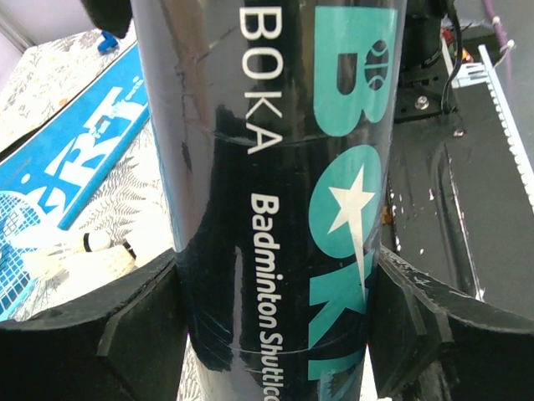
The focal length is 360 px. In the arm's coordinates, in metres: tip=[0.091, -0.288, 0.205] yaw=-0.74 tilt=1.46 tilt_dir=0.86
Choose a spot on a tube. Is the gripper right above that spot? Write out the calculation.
Tube: pixel (284, 167)
Spot straight below the gripper: (283, 249)
Error right in the image ≈ 0.022 m
Error up in the image ≈ -0.020 m (measured in the arm's xy plane; from this camera angle, the point appears above the landing spot)
Image right, in the arm's axes = (cos(yaw), sin(yaw)) = (cos(-0.74), sin(-0.74)) = (0.738, -0.674)
Image up, in the arm's axes = (-sin(yaw), cos(yaw)) = (0.674, 0.738)
Move = error right * image right + error up * image up = 0.022 * (0.738, -0.674) + (-0.020) * (0.674, 0.738) = (0.003, -0.030) m
Goal = tip + move = (0.091, -0.288) + (0.003, -0.030) = (0.094, -0.318) m
Length of the move = sqrt(0.003^2 + (-0.030)^2) = 0.030 m
Lined up (within 0.02 m)? 0.030 >= 0.02, so no
